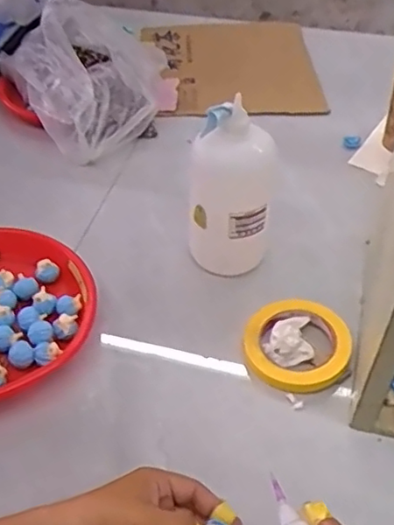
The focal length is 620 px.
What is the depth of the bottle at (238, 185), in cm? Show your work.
Edge pixels: (236, 94), (230, 277)
Physical span ≈ 21.0 cm
Apparent span = sqrt((236 - 230)^2 + (277 - 94)^2) = 183 px
Distance = focal length * physical span / apparent span = 620 * 21.0 / 183 = 71.1 cm
